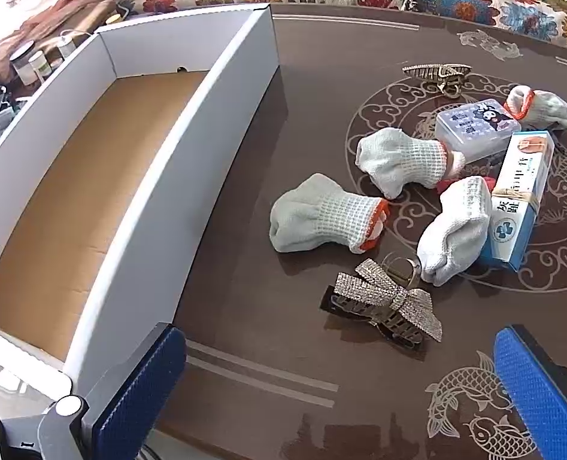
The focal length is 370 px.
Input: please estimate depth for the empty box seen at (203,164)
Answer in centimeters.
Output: 34.8 centimeters.
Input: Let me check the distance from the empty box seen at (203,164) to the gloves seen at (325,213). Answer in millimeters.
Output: 128 millimeters.
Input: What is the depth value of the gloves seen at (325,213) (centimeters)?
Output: 31.4 centimeters.
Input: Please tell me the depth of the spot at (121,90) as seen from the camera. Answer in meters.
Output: 0.550 meters.
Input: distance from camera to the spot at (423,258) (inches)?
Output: 10.9 inches.
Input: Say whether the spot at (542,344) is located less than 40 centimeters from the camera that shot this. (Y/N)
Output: Y.
